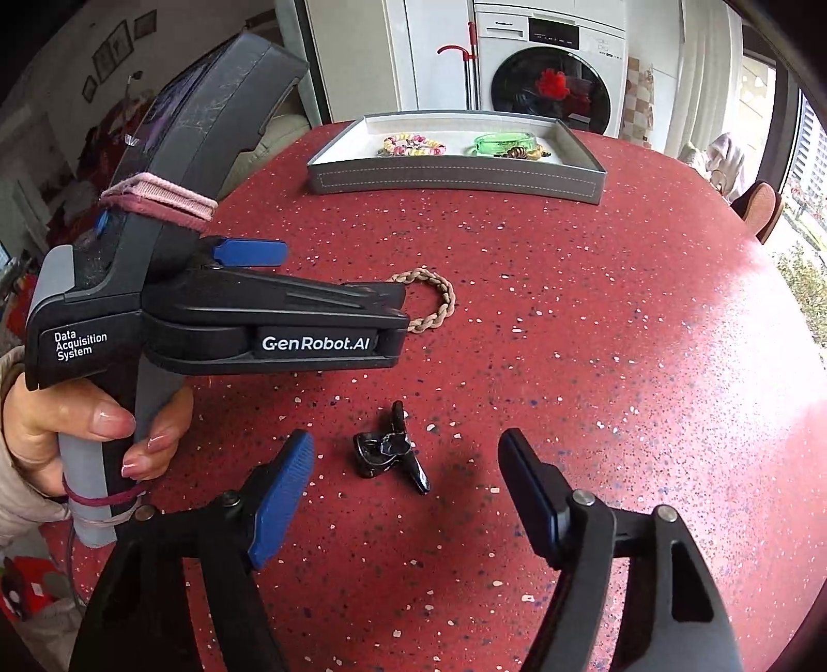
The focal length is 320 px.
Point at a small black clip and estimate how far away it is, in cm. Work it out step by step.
Pixel: (380, 451)
Edge pixels: (357, 466), (412, 447)
Size in pixels = √((412 − 357)² + (466 − 447)²) = 58 px
Real size ≈ 2.4 cm
Depth = focal length × real size ÷ size in pixels = 320 × 2.4 ÷ 58 = 13.2 cm
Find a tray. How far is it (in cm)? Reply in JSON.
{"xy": [349, 164], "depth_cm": 26.1}
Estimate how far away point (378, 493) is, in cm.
13.1
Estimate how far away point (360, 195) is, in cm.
28.3
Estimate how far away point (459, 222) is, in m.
0.237
